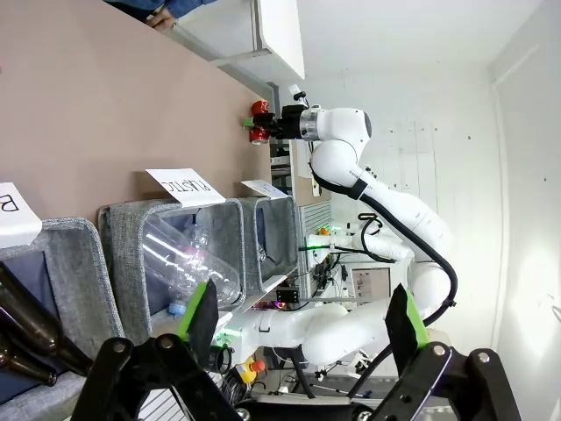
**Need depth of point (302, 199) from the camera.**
Close to 1.26 metres.

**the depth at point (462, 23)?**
The camera is 1.51 metres from point (462, 23).

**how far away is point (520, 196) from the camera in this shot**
Roughly 1.89 metres from the viewpoint.

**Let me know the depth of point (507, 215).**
2.10 metres from the camera.

